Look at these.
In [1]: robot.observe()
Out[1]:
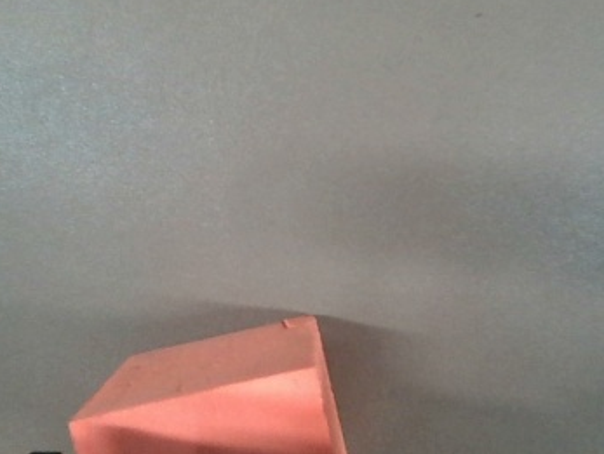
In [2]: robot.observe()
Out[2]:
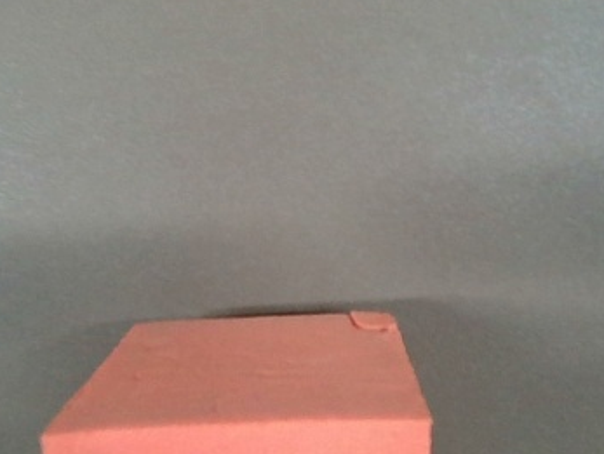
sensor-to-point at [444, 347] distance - 7 inches
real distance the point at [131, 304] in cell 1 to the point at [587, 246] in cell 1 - 6 inches
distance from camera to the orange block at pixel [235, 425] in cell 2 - 4 inches
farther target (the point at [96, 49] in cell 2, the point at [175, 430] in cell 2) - The point at [96, 49] in cell 2
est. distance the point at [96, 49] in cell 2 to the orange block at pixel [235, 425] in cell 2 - 5 inches
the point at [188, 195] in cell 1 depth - 8 inches
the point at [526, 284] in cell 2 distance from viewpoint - 7 inches
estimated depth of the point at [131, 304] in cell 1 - 9 inches
